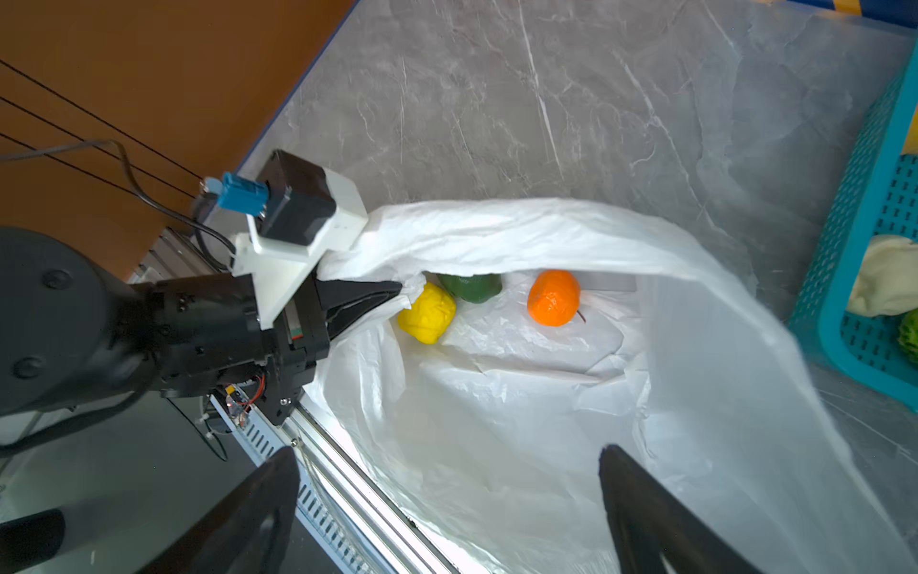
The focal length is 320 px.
<question>Determine whether the gripper lies to the right or left of the yellow fruit @ <427, 313> in image coordinates.</question>
<answer>Right.</answer>
<question>If the robot's other arm moved the orange fruit @ <553, 297> into line with this gripper, toward which side of the image would it move it?</question>
<answer>Left.</answer>
<question>Relative to the plastic bag @ <497, 398>, is the gripper positioned on the left or the right in this image?</question>
<answer>Left.</answer>
<question>On screen, must the plastic bag @ <497, 398> move down or up to reach the orange fruit @ <553, 297>?</question>
<answer>Up.</answer>
<question>Would the gripper fingertips overshoot the plastic bag @ <497, 398> given a forward move of 41 cm?</question>
<answer>Yes.</answer>
<question>Assess: does a 10 cm forward motion of the gripper take the fingertips past the orange fruit @ <553, 297>?</question>
<answer>No.</answer>
